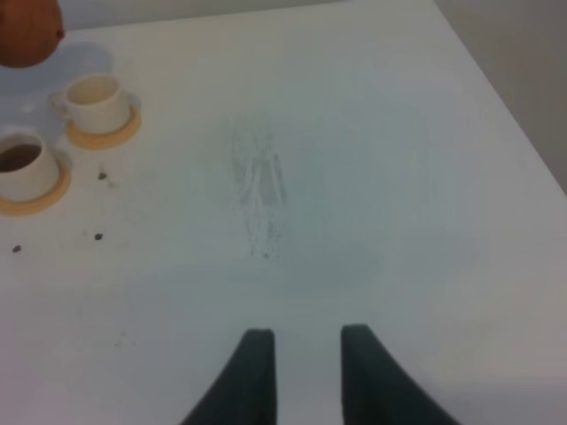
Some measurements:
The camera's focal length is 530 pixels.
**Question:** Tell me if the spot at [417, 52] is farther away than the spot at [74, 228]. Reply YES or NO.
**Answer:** YES

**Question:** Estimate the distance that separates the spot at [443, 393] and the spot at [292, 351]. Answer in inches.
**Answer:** 4.0 inches

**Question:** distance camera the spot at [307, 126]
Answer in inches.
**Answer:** 20.9 inches

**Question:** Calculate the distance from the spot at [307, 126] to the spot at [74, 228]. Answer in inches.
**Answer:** 9.4 inches

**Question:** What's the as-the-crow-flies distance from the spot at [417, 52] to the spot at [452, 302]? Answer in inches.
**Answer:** 13.0 inches

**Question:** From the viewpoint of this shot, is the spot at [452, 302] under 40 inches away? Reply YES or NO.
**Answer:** YES

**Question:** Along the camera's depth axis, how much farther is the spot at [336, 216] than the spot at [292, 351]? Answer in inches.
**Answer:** 3.2 inches

